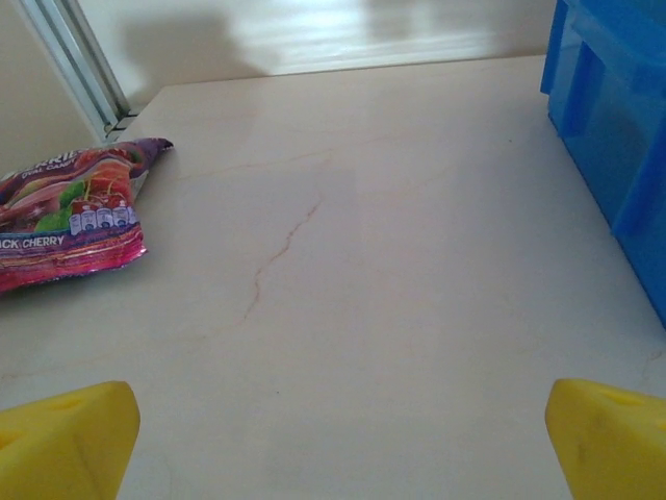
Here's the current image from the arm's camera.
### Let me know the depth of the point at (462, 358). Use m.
About 0.181 meters from the camera.

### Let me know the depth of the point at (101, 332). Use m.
About 0.217 meters from the camera.

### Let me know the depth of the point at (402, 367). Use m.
About 0.182 meters from the camera.

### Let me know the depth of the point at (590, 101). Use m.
About 0.232 meters from the camera.

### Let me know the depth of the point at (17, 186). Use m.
About 0.265 meters from the camera.

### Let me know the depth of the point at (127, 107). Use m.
About 0.473 meters from the camera.

